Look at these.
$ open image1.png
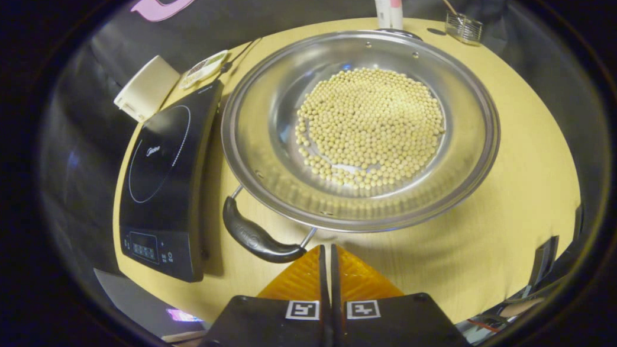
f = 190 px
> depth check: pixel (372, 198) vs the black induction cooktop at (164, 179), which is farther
the black induction cooktop at (164, 179)
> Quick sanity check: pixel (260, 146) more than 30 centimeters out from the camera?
no
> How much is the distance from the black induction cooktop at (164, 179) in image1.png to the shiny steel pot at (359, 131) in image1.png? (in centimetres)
around 27.5 centimeters
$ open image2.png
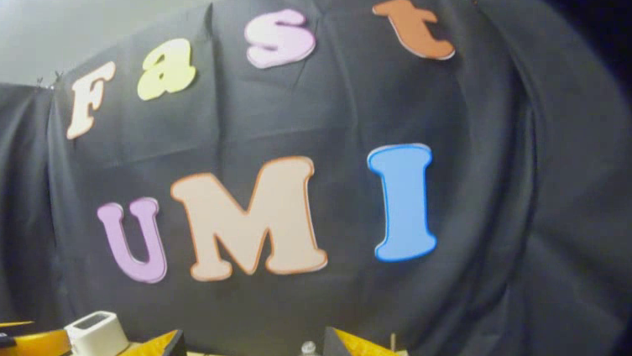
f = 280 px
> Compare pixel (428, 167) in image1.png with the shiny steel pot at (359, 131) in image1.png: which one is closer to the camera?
pixel (428, 167) in image1.png
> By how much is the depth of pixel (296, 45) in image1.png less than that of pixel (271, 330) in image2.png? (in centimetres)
42.2 centimeters
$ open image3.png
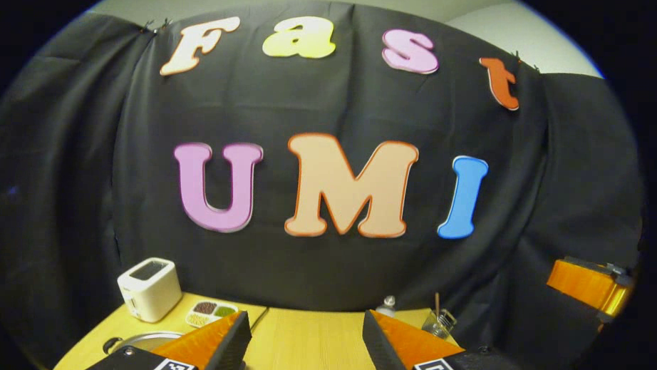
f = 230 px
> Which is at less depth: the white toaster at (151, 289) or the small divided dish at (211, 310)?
the white toaster
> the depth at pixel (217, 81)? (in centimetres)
around 50.8 centimeters
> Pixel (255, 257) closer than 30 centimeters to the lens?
no
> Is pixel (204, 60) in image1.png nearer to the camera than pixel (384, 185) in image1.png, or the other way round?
pixel (384, 185) in image1.png
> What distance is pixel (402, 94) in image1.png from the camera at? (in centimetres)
around 20.6 centimeters
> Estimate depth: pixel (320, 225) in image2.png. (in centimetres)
around 63.9 centimeters
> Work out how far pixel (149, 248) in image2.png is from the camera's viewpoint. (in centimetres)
around 62.5 centimeters
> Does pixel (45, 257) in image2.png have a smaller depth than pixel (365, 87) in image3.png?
no
